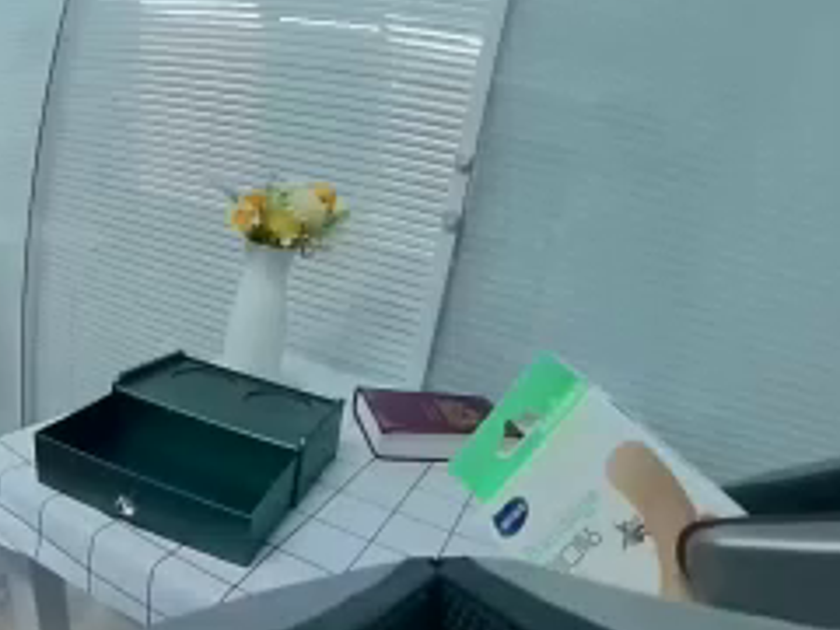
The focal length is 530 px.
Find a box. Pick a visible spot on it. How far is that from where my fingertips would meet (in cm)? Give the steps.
Where the fingertips would meet: pixel (460, 548), depth ~ 11.0 cm
Box: pixel (579, 491), depth ~ 18.2 cm
Forward = object depth - fingertip depth = 18.2 - 11.0 = 7.2 cm
Right of the fingertips ~ 4.8 cm
Down from the fingertips ~ 1.4 cm
Distance = sqrt(forward**2 + right**2 + down**2) = sqrt(7.2**2 + 4.8**2 + 1.4**2) = 8.8 cm
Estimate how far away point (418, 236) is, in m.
0.970
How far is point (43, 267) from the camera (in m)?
1.220
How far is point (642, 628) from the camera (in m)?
0.070
